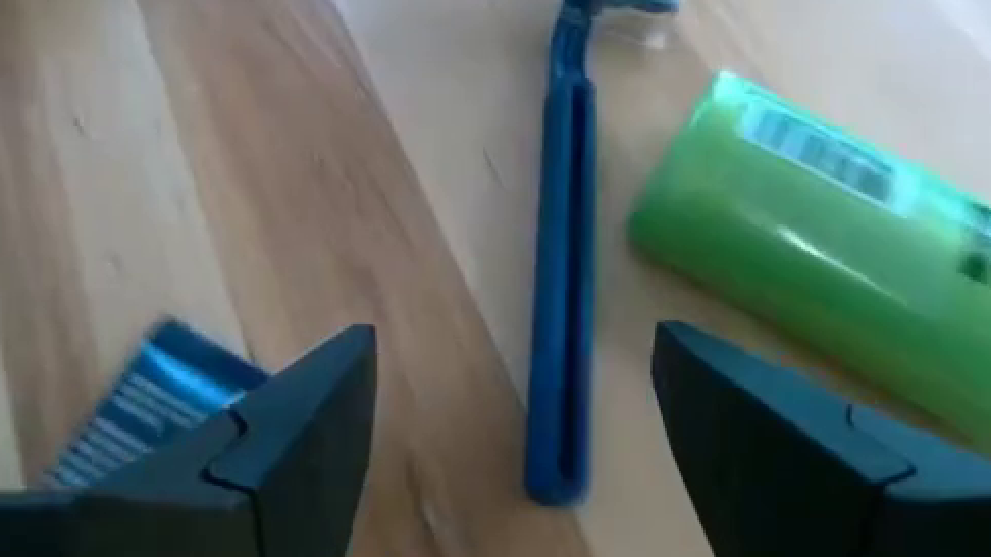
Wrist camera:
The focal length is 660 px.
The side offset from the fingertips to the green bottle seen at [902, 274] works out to 6.0 cm right.
